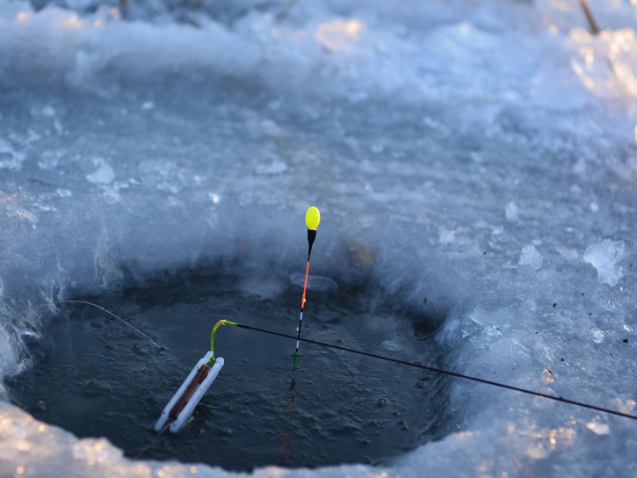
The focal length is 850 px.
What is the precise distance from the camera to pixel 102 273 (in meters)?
2.60

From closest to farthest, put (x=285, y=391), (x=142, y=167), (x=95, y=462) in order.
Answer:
(x=95, y=462)
(x=285, y=391)
(x=142, y=167)

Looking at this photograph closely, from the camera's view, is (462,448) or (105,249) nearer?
(462,448)

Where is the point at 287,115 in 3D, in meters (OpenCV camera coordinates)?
(-0.12, -0.48, 3.34)

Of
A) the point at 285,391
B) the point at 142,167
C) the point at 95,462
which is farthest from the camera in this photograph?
the point at 142,167

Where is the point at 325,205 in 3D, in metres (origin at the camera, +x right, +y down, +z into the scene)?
(0.02, -0.11, 2.85)

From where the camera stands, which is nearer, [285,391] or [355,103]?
[285,391]

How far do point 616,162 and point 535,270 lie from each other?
0.80 metres

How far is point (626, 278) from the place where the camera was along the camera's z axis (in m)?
2.61

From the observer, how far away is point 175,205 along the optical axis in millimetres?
2787

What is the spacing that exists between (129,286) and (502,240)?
1187 millimetres

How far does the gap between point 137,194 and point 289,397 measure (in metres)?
0.94

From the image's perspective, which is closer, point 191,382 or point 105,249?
point 191,382

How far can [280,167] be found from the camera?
301cm

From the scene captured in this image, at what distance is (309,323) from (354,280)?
241mm

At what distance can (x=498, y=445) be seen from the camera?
79.4 inches

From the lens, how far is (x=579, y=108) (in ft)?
11.3

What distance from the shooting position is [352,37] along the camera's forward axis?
145 inches

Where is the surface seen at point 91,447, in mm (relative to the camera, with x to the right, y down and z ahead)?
(-510, 469, 1918)

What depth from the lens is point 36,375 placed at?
89.5 inches

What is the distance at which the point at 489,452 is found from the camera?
6.54 ft

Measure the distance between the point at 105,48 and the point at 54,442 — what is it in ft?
6.69

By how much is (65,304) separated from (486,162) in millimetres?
1578
